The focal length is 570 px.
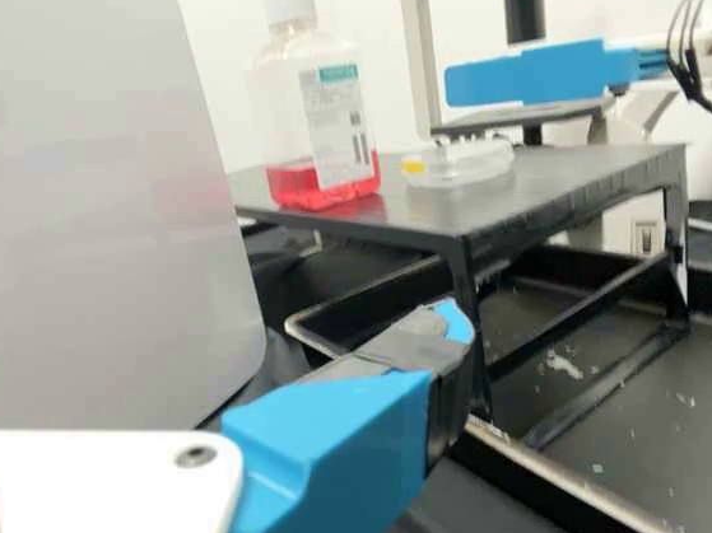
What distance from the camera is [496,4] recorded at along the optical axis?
91.8 cm

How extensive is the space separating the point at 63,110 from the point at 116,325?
0.458 ft

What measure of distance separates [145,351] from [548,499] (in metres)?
0.277

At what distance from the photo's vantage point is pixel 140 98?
402 millimetres

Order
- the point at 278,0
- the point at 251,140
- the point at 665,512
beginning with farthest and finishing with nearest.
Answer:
the point at 251,140
the point at 278,0
the point at 665,512

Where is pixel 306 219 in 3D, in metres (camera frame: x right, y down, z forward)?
(-0.039, -0.037, 0.443)

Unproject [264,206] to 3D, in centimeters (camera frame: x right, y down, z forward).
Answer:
(-8.1, -5.3, 50.1)

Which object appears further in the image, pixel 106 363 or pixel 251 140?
pixel 251 140

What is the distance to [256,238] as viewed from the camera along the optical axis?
1043 millimetres

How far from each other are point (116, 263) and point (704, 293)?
0.468 metres

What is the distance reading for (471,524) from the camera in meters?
0.318

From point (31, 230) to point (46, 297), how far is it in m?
0.040

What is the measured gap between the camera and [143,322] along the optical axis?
40.5cm

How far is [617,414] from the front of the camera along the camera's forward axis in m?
0.392

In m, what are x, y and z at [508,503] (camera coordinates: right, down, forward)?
(0.087, 0.134, 0.327)

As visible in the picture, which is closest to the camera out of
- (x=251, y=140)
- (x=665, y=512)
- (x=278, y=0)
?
(x=665, y=512)

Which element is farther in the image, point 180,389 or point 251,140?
point 251,140

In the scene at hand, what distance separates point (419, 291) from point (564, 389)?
21.8 cm

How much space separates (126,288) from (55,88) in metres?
0.132

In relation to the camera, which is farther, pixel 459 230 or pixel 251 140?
pixel 251 140

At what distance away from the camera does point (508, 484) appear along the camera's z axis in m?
0.325

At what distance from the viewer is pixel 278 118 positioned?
0.441m

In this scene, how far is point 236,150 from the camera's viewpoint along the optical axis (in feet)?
4.102
